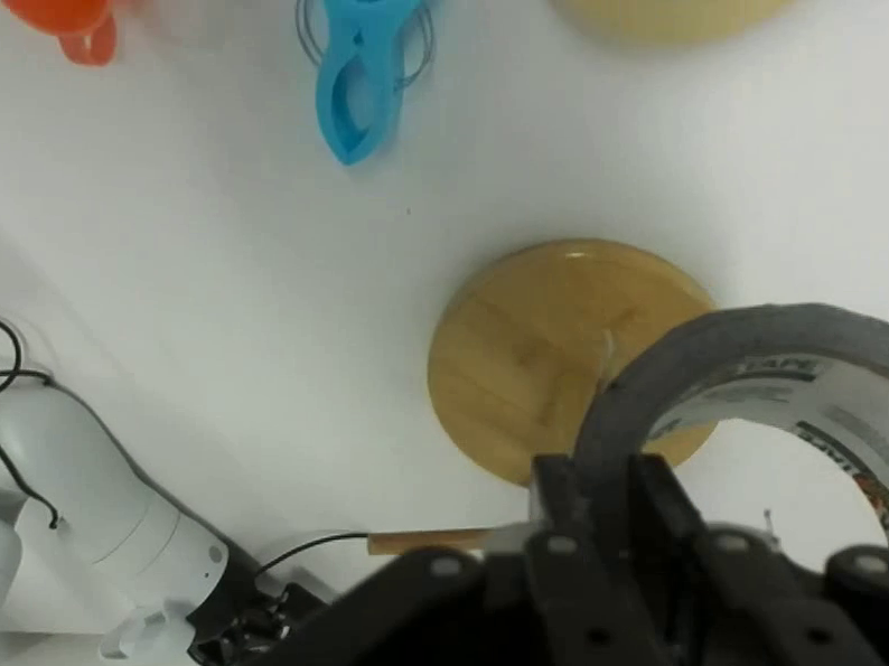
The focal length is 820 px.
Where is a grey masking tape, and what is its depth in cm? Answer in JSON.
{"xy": [815, 371], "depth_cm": 17.5}
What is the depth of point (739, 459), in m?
0.487
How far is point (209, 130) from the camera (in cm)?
40.3
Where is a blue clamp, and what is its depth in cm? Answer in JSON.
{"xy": [347, 141], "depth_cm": 37.4}
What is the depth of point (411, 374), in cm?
49.7
